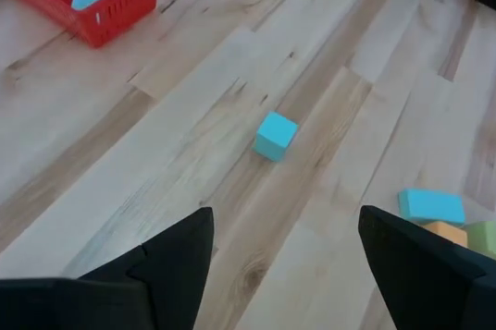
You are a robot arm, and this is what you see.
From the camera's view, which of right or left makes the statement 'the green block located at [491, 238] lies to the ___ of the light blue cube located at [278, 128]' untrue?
Left.
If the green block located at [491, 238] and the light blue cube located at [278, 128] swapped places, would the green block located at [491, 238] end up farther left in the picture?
Yes.
